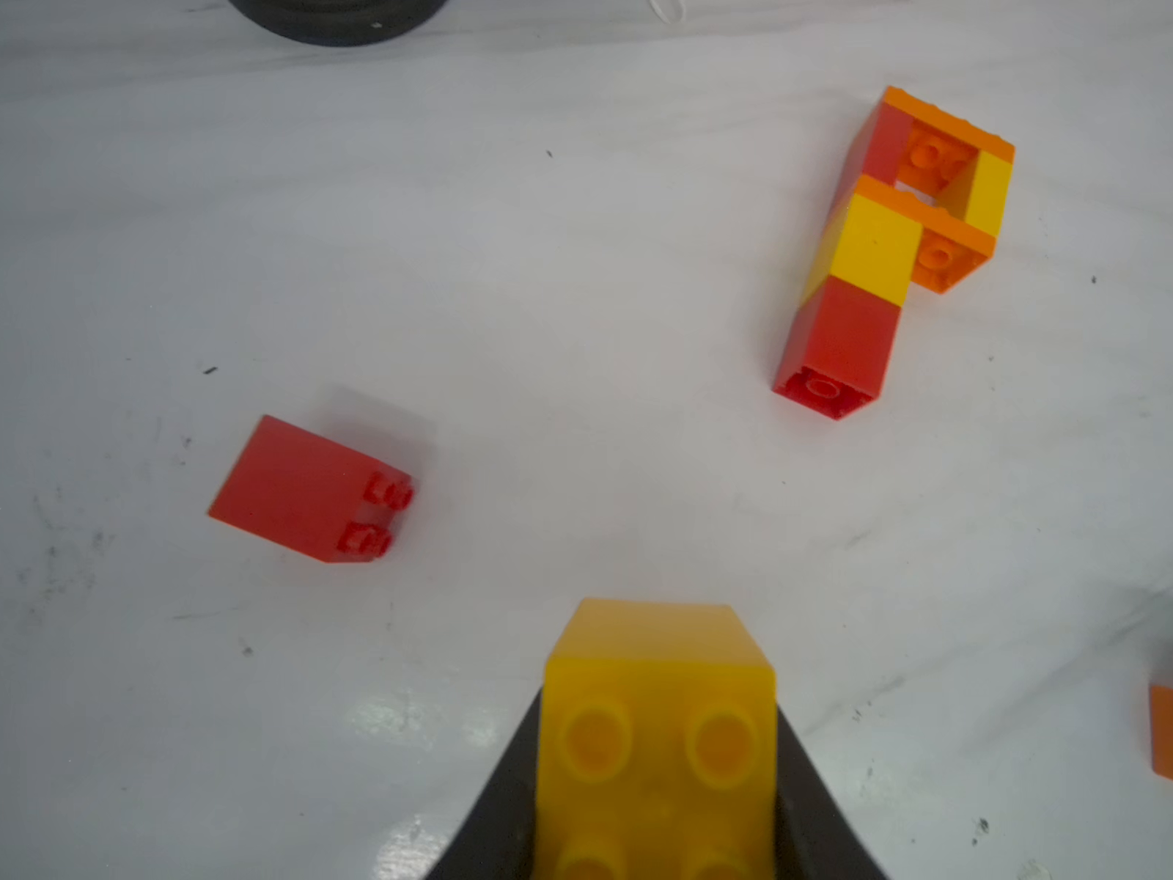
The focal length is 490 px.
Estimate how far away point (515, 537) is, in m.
0.185
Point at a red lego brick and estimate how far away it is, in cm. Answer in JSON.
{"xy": [315, 496], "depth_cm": 15.1}
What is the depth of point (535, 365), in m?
0.201
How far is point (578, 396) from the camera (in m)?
0.200
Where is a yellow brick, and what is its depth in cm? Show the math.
Location: (657, 735)
Edge pixels: (540, 738), (776, 745)
Span in the image = √((776 − 540)² + (745 − 738)²) = 236 px
True span ≈ 3.1 cm
Distance from the camera = focal length × true span ÷ span in the image = 490 × 3.1 ÷ 236 = 6.4 cm
